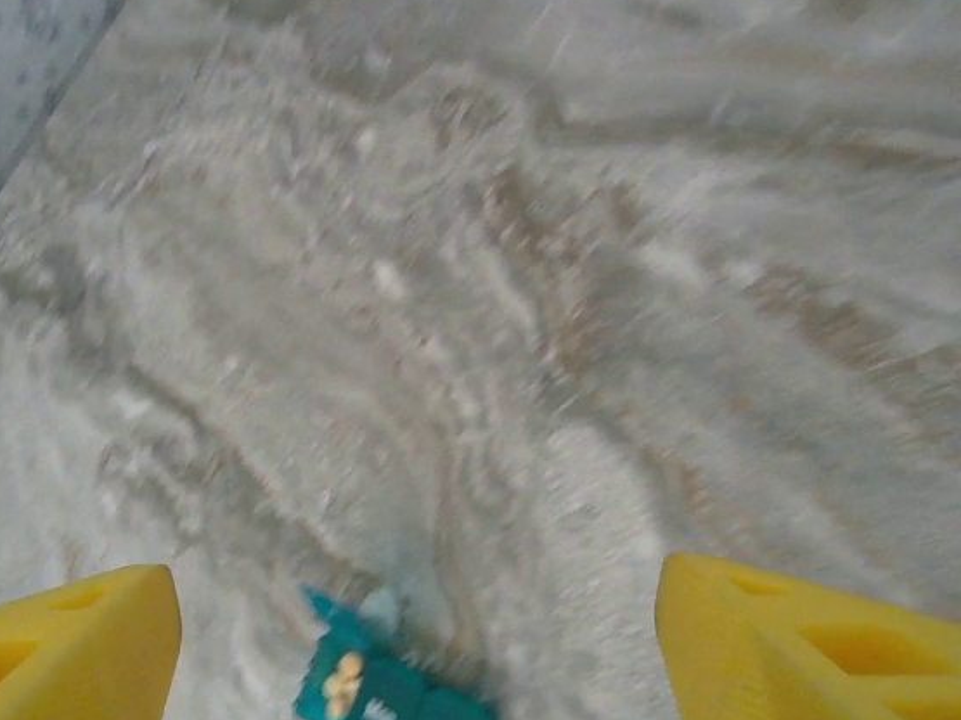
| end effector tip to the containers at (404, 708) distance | 22.2cm |
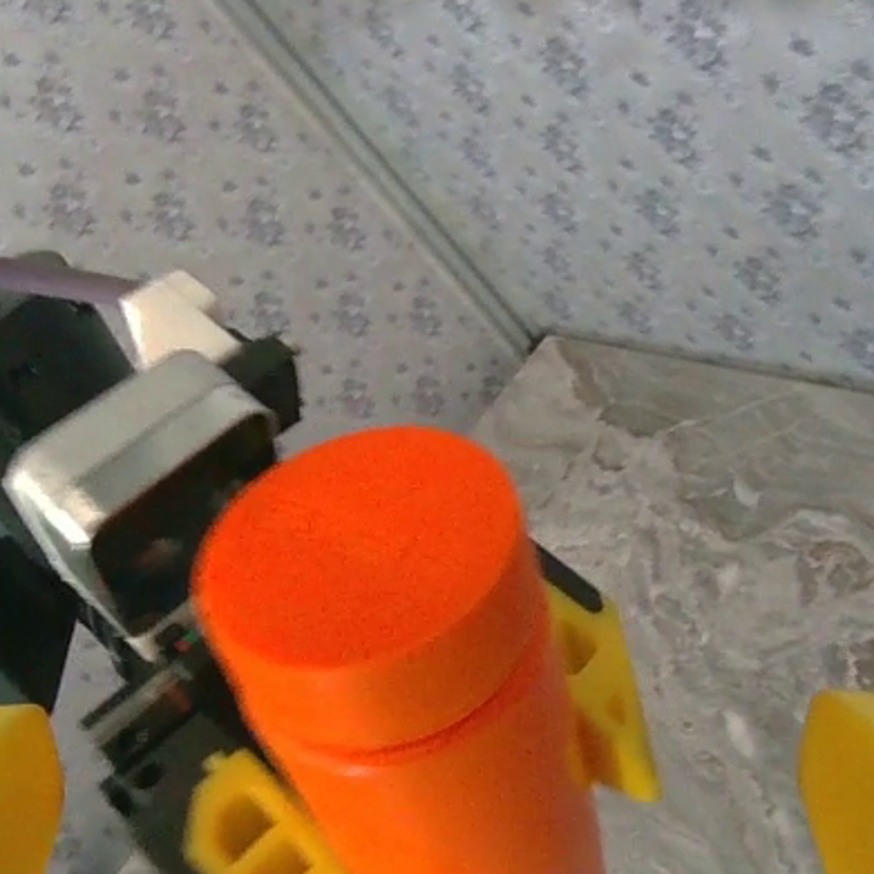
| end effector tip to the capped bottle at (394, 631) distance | 2.3cm |
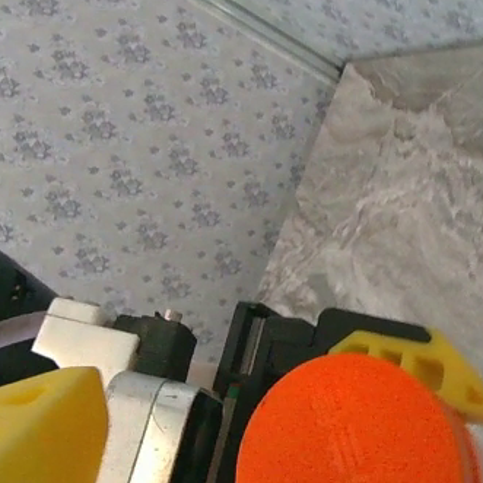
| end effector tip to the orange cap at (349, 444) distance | 3.7cm |
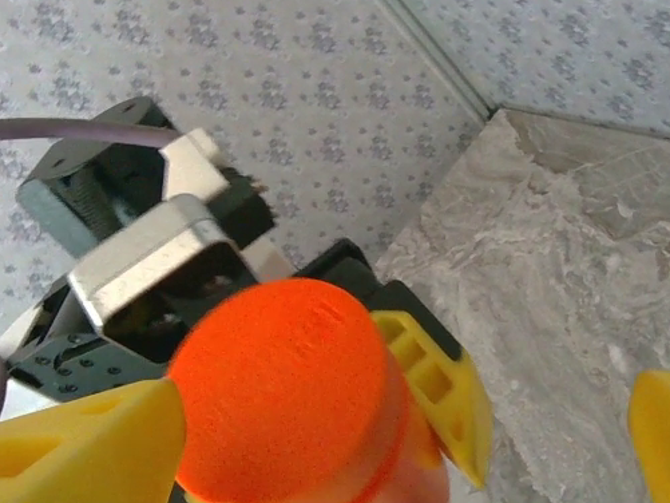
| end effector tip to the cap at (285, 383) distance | 3.0cm |
